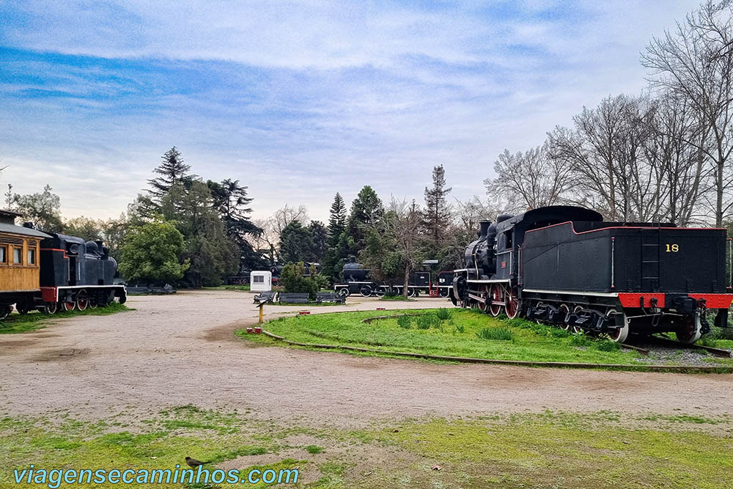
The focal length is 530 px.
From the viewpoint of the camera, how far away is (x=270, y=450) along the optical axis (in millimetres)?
4969

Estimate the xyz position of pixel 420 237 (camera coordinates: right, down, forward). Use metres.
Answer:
(4.72, -0.58, 46.50)

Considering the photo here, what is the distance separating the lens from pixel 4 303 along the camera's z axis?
19.8 m

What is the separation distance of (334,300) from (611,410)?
89.7 feet

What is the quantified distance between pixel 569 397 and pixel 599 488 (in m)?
3.50

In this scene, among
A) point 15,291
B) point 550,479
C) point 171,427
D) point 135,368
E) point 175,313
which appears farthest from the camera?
point 175,313

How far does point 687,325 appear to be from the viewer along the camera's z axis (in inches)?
501

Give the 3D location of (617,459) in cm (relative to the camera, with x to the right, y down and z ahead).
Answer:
(228, 195, 483)

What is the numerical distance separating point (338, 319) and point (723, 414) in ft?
45.8

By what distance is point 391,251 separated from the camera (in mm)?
44812

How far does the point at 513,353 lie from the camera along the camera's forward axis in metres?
11.2

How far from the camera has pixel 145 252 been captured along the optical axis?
164 ft

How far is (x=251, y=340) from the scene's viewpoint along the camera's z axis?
14047 millimetres

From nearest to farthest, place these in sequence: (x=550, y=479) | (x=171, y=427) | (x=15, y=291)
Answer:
(x=550, y=479) < (x=171, y=427) < (x=15, y=291)

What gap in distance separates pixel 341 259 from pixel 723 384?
53541mm

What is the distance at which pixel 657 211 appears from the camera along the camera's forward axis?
1022 inches

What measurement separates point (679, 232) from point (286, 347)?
9567mm

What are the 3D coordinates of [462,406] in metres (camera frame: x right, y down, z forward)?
(1.24, 2.10, 6.89)

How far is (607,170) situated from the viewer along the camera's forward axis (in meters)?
31.4

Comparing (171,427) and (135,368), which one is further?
(135,368)

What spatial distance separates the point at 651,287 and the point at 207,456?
436 inches

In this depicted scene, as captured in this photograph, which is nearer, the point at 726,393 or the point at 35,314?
the point at 726,393

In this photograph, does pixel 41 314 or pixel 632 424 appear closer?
pixel 632 424
